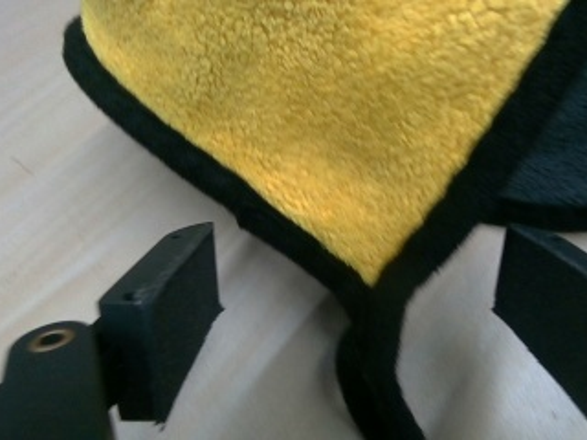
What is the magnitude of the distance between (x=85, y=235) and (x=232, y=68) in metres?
0.10

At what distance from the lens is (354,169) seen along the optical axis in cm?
10.1

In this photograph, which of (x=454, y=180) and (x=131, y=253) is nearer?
(x=454, y=180)

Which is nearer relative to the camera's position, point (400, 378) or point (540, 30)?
point (540, 30)

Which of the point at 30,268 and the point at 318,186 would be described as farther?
the point at 30,268

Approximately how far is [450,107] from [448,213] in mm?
24

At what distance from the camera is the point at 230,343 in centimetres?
12.7

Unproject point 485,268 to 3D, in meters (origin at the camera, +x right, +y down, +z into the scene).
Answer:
(0.062, 0.016, 0.124)

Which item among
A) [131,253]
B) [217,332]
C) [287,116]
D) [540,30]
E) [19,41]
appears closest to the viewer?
[540,30]

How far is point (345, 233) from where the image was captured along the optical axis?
0.343 ft

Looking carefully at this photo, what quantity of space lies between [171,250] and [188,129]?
0.155 ft

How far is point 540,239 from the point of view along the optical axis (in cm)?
7.9

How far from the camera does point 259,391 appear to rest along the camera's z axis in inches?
4.64

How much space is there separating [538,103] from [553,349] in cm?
5.0

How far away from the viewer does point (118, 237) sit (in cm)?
15.5

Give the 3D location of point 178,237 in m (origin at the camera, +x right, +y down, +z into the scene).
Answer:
(-0.025, 0.004, 0.091)

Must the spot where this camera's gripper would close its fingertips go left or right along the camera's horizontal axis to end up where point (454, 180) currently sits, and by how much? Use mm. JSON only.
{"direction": "right", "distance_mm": 19}

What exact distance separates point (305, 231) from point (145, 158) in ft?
0.32

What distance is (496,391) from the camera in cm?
10.6

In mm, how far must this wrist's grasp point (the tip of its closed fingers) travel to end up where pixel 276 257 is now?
37

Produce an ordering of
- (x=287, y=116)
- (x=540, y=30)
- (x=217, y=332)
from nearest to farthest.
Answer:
(x=540, y=30) → (x=287, y=116) → (x=217, y=332)

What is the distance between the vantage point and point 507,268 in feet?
0.28

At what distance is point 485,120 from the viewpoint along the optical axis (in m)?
0.08

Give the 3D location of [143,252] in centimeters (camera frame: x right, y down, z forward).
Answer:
(-5.4, 1.2, 15.0)

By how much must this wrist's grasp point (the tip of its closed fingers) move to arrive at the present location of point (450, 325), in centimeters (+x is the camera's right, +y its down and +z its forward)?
(3.0, 2.5, 0.5)

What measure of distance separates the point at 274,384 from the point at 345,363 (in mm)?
22

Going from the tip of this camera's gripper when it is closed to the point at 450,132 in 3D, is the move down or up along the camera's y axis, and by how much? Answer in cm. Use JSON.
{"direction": "up", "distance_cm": 2.7}
